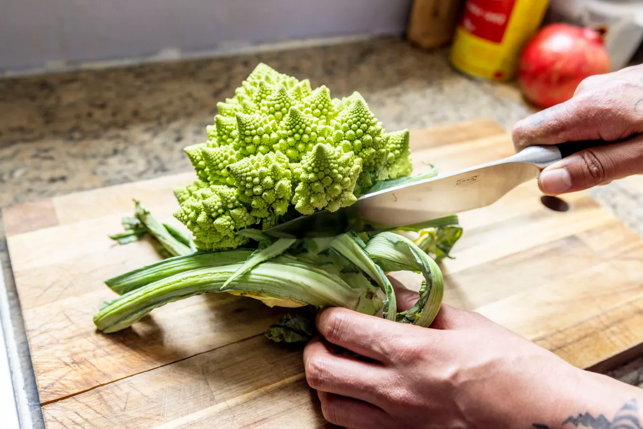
| the pomegranate at column 560, row 62 length (inches) | 3.9 |
